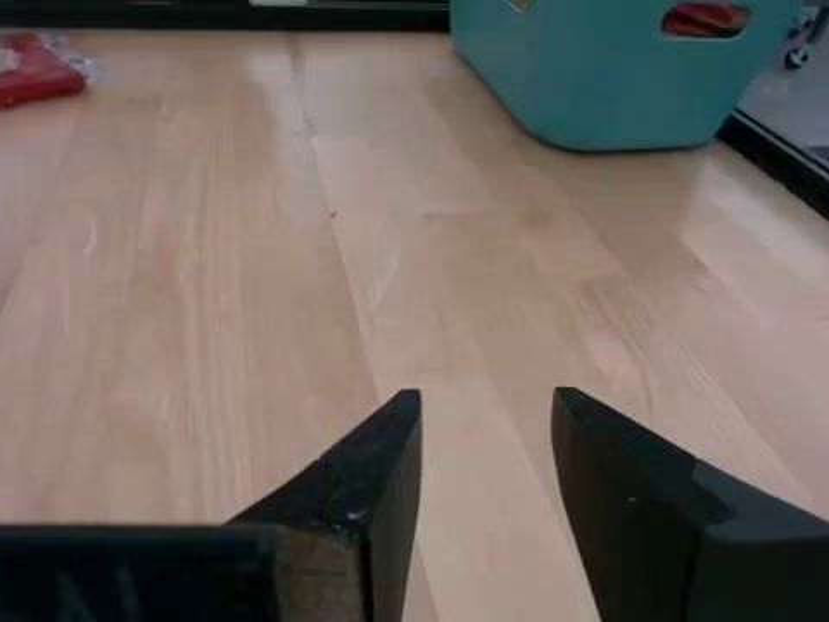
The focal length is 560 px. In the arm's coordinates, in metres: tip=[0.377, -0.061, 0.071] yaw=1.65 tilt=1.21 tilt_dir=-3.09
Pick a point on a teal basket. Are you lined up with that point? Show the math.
Teal basket: at (607, 85)
Where the gripper would land if it went straight down: (445, 586)
Offset right in the picture ≈ 0.096 m
Offset up in the picture ≈ 0.270 m
Picture right, in the arm's axes = (cos(yaw), sin(yaw)) = (cos(1.65), sin(1.65)) = (-0.079, 0.997)
Picture up, in the arm's axes = (-sin(yaw), cos(yaw)) = (-0.997, -0.079)
Move = offset right × picture right + offset up × picture up = 0.096 × (-0.079, 0.997) + 0.270 × (-0.997, -0.079) = (-0.277, 0.074) m
Target = tip + move = (0.377, -0.061) + (-0.277, 0.074) = (0.100, 0.013) m
Distance to move = √((-0.277)² + 0.074²) = 0.287 m
Lined up (within 0.02 m)? 0.287 ≥ 0.02, so no
